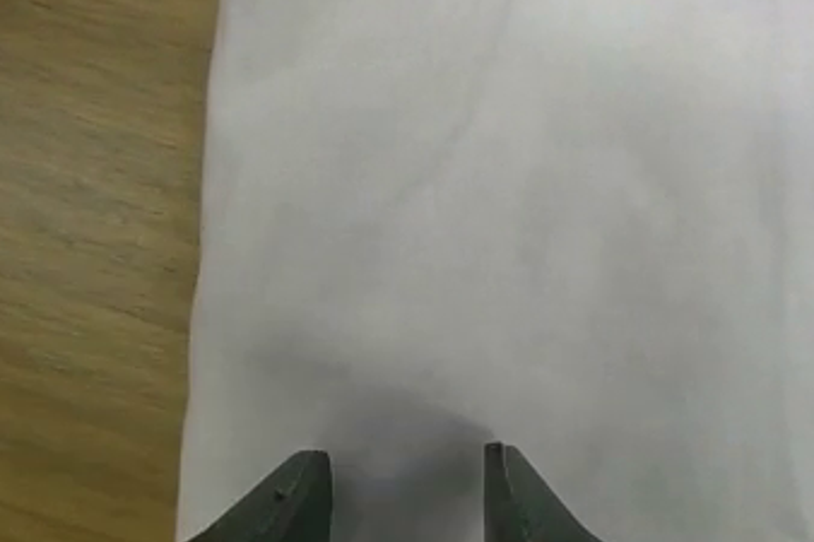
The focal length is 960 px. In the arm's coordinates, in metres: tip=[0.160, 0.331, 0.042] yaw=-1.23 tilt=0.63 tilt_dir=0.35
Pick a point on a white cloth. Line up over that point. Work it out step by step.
White cloth: pixel (709, 136)
Where the gripper would land: (408, 442)
Error right in the picture ≈ 0.047 m
Error up in the picture ≈ 0.050 m
Picture right, in the arm's axes = (cos(yaw), sin(yaw)) = (cos(-1.23), sin(-1.23)) = (0.334, -0.942)
Picture up, in the arm's axes = (-sin(yaw), cos(yaw)) = (0.942, 0.334)
Move = error right × picture right + error up × picture up = 0.047 × (0.334, -0.942) + 0.050 × (0.942, 0.334) = (0.063, -0.028) m
Goal = tip + move = (0.160, 0.331) + (0.063, -0.028) = (0.223, 0.303) m
Distance to move = √(0.063² + (-0.028)²) = 0.069 m
Lined up before moving (within 0.02 m)? 0.069 ≥ 0.02, so no
